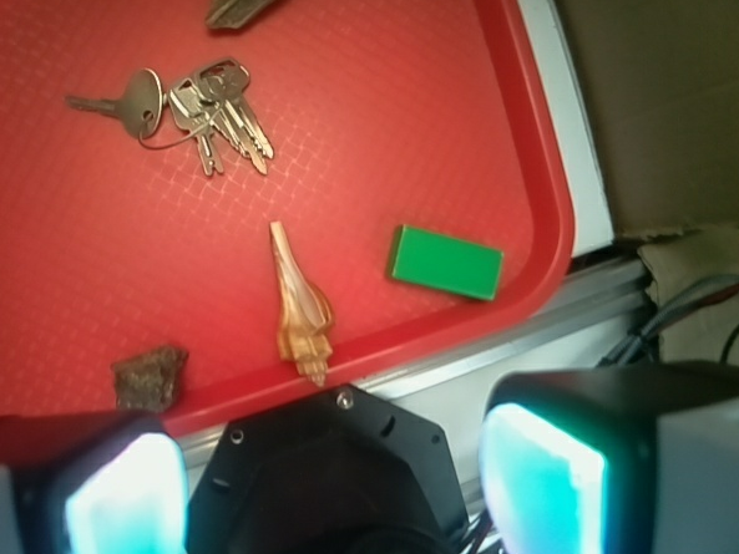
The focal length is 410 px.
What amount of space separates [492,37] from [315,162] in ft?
0.420

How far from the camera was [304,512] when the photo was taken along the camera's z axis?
164 mm

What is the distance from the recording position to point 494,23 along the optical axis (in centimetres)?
23.6

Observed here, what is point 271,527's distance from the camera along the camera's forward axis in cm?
16.5

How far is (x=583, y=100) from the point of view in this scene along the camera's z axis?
0.857 feet

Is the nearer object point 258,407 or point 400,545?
point 400,545

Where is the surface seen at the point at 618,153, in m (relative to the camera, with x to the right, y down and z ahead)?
(0.155, -0.077, 0.258)

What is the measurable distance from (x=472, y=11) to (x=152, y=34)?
7.07 inches

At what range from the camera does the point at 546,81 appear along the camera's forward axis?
255 mm

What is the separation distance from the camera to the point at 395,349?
0.226m

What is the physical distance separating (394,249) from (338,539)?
0.466 ft

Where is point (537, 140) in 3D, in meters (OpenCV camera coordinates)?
(0.097, -0.079, 0.241)

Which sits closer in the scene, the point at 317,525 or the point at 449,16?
the point at 317,525

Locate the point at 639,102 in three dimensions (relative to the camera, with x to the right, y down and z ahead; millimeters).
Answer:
(156, -100, 235)

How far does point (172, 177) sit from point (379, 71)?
0.126 meters

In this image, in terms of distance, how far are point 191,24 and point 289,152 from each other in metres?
0.084

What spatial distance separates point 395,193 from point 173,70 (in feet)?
0.440

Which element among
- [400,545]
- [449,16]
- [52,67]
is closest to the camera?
[400,545]

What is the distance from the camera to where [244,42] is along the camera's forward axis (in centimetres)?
21.1

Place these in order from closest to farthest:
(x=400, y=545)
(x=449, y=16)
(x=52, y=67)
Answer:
(x=400, y=545), (x=52, y=67), (x=449, y=16)

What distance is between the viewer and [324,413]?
0.712 ft

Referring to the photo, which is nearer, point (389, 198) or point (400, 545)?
point (400, 545)

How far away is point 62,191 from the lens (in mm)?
193
